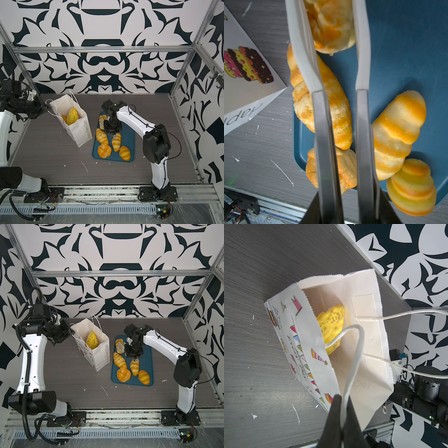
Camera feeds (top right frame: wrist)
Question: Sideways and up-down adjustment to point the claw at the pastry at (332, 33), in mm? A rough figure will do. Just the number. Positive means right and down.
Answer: -12, -96

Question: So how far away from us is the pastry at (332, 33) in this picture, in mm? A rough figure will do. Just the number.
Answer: 96

